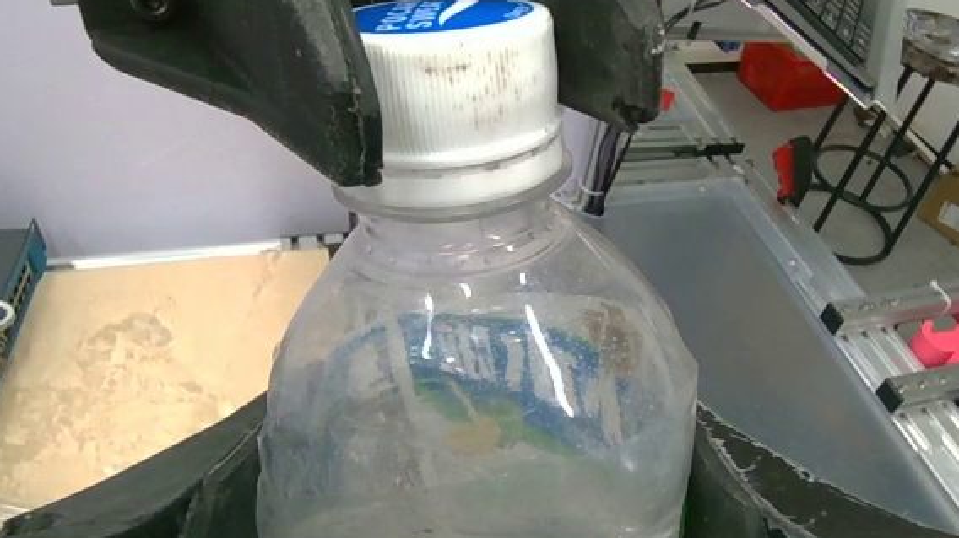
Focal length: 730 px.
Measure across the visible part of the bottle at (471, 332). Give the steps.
Physical span ≈ 5.7 cm
Endpoints: (292, 322), (683, 344)
Span in the image = √((683 − 292)² + (344 − 322)²) = 392 px
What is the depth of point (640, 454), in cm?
9.6
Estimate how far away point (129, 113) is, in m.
0.71
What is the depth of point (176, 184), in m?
0.79
